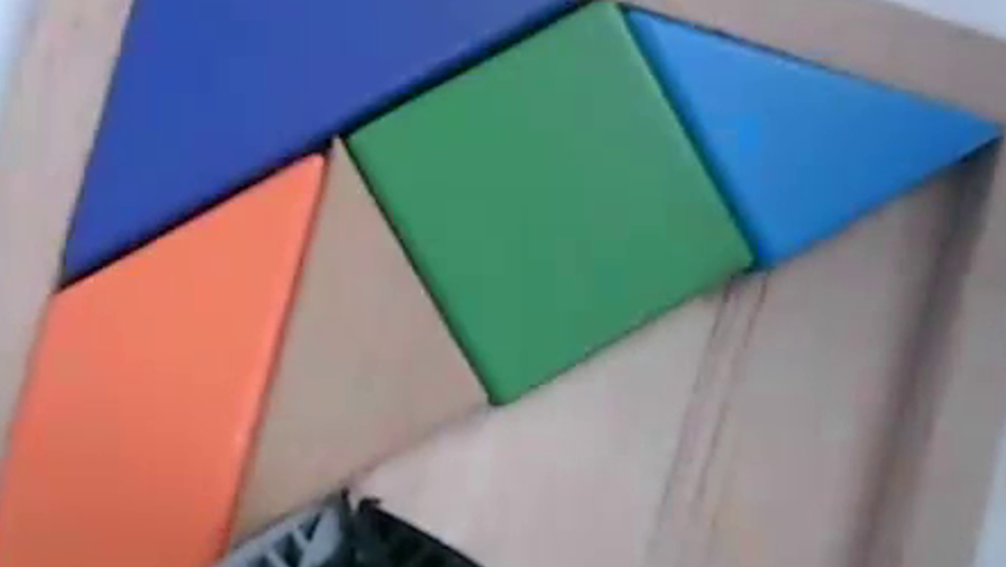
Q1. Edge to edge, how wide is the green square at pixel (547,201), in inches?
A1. Probably around 1.4 in.

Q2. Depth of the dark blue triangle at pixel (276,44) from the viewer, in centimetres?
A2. 11.7 cm.

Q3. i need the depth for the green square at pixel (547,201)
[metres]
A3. About 0.121 m from the camera.

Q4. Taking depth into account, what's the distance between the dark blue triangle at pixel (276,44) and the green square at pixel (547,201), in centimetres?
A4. That's roughly 3.6 cm.

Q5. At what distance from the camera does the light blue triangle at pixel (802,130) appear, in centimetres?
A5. 12.5 cm or so.

